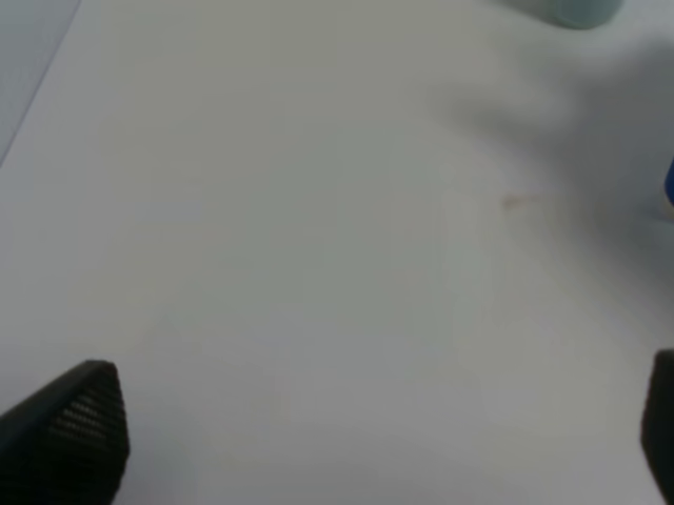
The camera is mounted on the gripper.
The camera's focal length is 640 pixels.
<question>Out of the point at <424, 18> and the point at <524, 476>, which one is the farther away?
A. the point at <424, 18>
B. the point at <524, 476></question>
<answer>A</answer>
<question>distance from camera to the point at <558, 361>?
A. 35.3 centimetres
B. 16.1 centimetres</question>
<answer>A</answer>
<question>What depth would a depth sensor at the camera report for the point at <28, 374>?
A. 122.8 centimetres
B. 65.7 centimetres
C. 35.2 centimetres
D. 18.8 centimetres</question>
<answer>C</answer>
<question>From this vantage point, how far off is the point at <347, 89>?
A. 108.9 centimetres
B. 161.7 centimetres
C. 73.4 centimetres
D. 49.4 centimetres</question>
<answer>D</answer>
<question>How far is the point at <558, 361> to the point at <21, 259>?
A. 32.6 centimetres
B. 19.6 centimetres
C. 89.5 centimetres
D. 54.0 centimetres</question>
<answer>A</answer>
<question>depth from camera for the point at <290, 371>
A. 35.1 centimetres
B. 62.3 centimetres
C. 110.8 centimetres
D. 19.7 centimetres</question>
<answer>A</answer>
<question>How far is the point at <347, 89> to the point at <524, 476>?
A. 65.8 centimetres
B. 30.6 centimetres
C. 44.8 centimetres
D. 20.8 centimetres</question>
<answer>B</answer>
